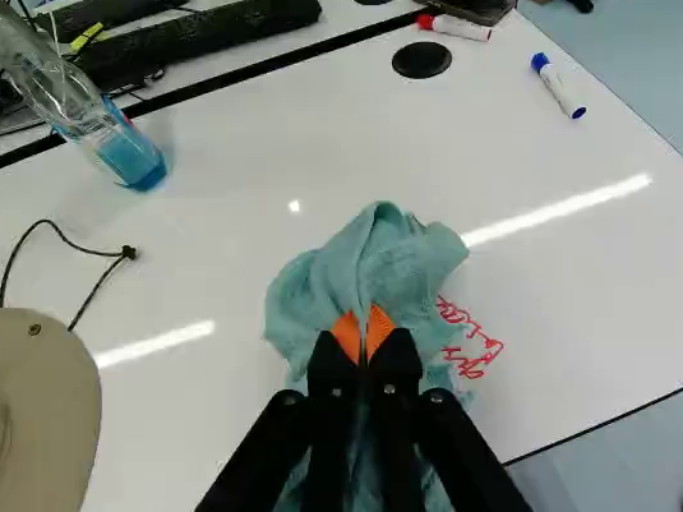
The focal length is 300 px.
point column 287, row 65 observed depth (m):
0.539
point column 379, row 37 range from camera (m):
0.516
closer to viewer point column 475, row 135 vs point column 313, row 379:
point column 313, row 379
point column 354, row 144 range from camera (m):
0.412
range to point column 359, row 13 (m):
0.551
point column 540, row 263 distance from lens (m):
0.293
